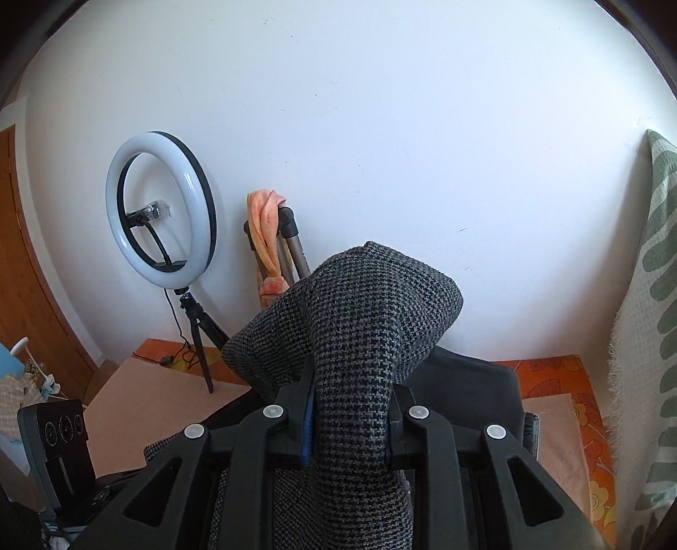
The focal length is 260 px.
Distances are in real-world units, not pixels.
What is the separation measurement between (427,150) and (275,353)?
0.26 meters

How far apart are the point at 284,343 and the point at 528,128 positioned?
1.077 feet

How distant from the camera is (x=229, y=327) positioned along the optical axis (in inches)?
20.45

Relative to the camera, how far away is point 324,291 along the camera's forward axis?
0.11 metres

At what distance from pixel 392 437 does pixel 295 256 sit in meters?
0.27

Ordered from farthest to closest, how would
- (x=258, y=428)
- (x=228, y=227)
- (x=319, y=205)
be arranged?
(x=228, y=227)
(x=319, y=205)
(x=258, y=428)

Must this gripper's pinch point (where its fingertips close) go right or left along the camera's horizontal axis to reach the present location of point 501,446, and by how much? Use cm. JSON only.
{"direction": "right", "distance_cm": 4.5}

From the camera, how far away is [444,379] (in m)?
0.28

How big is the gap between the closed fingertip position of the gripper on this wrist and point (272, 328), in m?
0.04

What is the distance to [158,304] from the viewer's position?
56.8 centimetres

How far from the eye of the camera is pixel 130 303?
0.63 meters

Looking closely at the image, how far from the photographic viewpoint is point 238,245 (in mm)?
391

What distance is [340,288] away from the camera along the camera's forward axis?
109 mm

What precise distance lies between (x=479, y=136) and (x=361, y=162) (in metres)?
0.14

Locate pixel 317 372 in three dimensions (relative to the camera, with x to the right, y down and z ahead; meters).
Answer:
(-0.009, 0.028, 0.090)

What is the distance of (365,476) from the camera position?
66 mm

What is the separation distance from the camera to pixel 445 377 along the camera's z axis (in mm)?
280

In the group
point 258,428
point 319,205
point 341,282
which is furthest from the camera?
point 319,205

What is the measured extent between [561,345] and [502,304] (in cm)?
17.1

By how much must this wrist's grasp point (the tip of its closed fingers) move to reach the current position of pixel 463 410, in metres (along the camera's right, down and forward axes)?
(0.125, 0.084, 0.099)

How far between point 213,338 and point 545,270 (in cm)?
54.0

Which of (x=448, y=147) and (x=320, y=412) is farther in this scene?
(x=448, y=147)

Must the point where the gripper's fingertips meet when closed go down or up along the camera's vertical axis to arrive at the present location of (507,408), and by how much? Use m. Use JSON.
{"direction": "down", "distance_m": 0.078}

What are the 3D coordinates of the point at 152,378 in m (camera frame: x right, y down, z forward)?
(-0.487, 0.218, 0.516)

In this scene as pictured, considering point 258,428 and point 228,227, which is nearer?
point 258,428

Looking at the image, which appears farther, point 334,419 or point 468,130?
point 468,130

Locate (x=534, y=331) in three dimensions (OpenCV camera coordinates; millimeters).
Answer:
(311, 60, 334)
